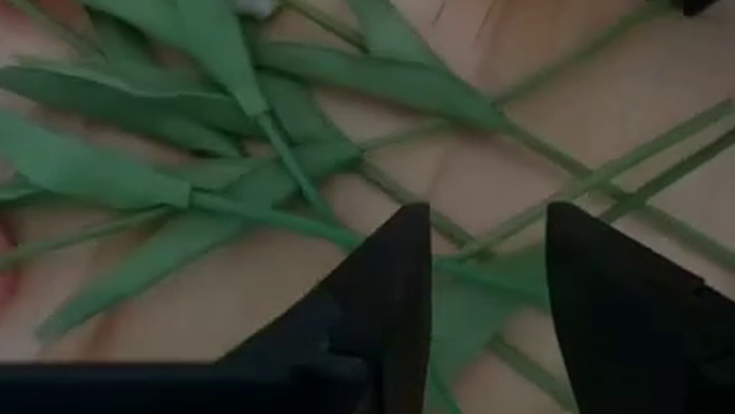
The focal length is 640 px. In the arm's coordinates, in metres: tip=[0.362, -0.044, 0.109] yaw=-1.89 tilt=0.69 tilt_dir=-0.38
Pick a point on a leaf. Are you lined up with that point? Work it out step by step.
Leaf: pixel (415, 86)
Spot straight below the gripper: (449, 294)
Gap right in the picture ≈ -0.012 m
Gap up in the picture ≈ 0.066 m
Picture right, in the arm's axes = (cos(yaw), sin(yaw)) = (cos(-1.89), sin(-1.89)) = (-0.314, -0.949)
Picture up, in the arm's axes = (-sin(yaw), cos(yaw)) = (0.949, -0.314)
Move = gap right × picture right + gap up × picture up = -0.012 × (-0.314, -0.949) + 0.066 × (0.949, -0.314) = (0.066, -0.009) m
Target = tip + move = (0.362, -0.044) + (0.066, -0.009) = (0.428, -0.053) m
Distance to move = √(0.066² + (-0.009)²) = 0.067 m
Lined up (within 0.02 m)? 0.067 ≥ 0.02, so no
